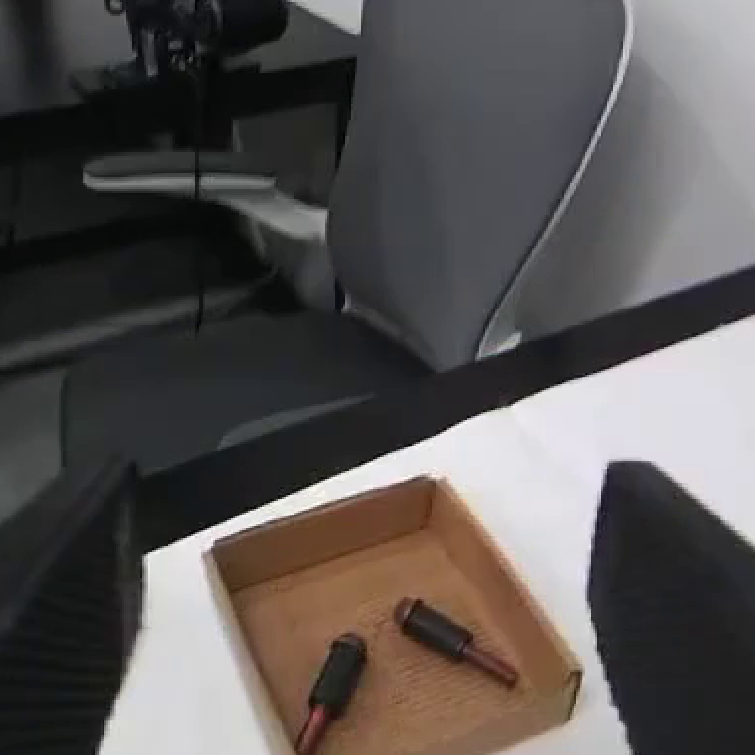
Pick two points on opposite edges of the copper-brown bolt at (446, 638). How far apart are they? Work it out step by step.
True span: about 7.2 cm
Edge pixels: (396, 606), (515, 681)
Apparent span = sqrt((515 - 396)^2 + (681 - 606)^2) = 141 px
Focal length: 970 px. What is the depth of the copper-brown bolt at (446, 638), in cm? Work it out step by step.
Distance from the camera = focal length * true span / apparent span = 970 * 7.2 / 141 = 49.5 cm
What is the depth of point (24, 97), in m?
1.275
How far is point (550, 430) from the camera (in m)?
0.697
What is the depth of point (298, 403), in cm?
117.3
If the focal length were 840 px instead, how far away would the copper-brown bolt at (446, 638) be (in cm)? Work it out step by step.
Distance from the camera = focal length * true span / apparent span = 840 * 7.2 / 141 = 42.9 cm
